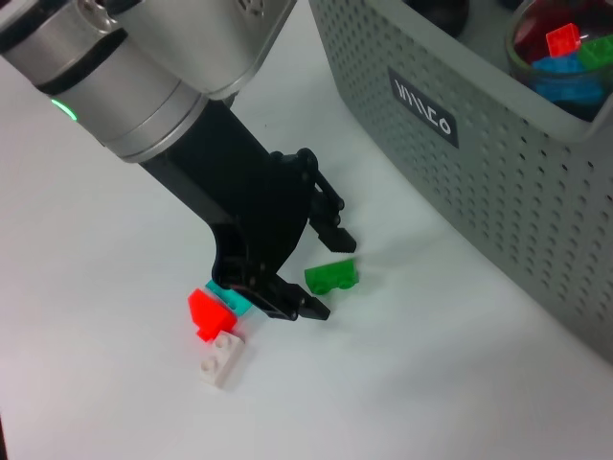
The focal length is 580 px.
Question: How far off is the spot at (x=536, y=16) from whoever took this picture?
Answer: 33.6 centimetres

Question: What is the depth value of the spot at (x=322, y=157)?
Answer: 43.3 centimetres

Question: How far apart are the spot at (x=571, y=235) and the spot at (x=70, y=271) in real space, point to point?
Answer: 35.2 centimetres

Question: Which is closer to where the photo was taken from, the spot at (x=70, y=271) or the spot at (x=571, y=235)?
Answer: the spot at (x=571, y=235)

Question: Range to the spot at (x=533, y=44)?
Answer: 34.7 centimetres

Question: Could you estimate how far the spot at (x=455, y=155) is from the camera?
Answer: 29.5 centimetres

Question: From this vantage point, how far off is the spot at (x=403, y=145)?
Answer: 35.8 centimetres

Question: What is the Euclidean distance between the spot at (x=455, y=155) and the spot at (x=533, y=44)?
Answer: 10.6 centimetres

